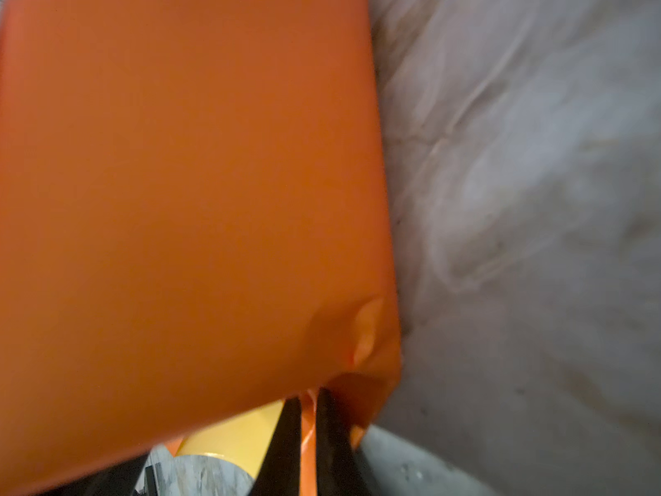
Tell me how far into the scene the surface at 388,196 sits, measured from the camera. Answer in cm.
8.0 cm
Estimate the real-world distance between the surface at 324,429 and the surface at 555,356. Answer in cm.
5.5 cm
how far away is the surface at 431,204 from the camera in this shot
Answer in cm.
7.0 cm
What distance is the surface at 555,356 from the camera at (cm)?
5.2 cm
